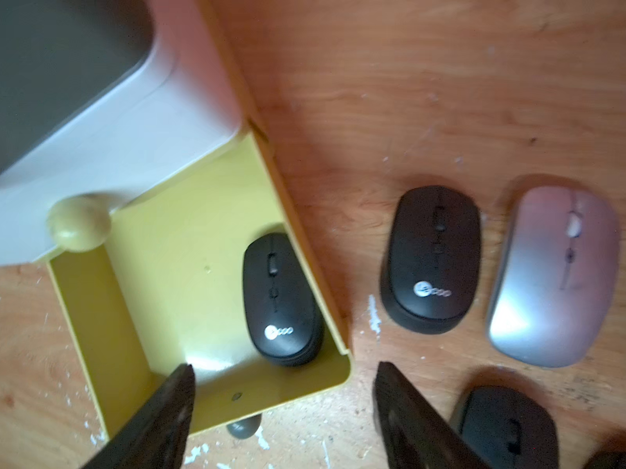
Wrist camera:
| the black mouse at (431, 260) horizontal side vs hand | right |
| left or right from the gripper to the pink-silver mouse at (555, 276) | right |
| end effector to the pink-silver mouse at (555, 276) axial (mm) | 72 |
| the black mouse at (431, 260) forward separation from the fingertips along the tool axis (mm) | 87 |
